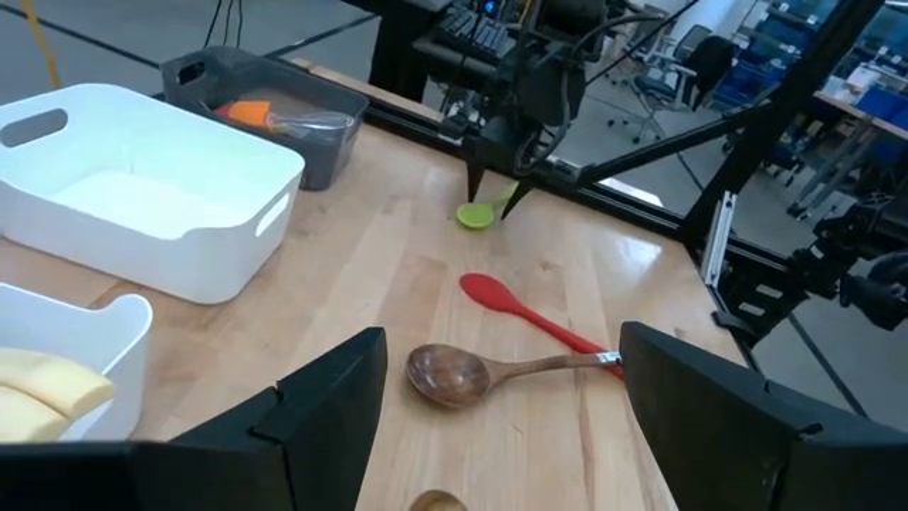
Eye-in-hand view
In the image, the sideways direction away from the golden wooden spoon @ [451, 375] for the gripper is right.
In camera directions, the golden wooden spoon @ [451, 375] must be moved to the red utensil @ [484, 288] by 1 inch right, 2 inches up and 5 inches forward.
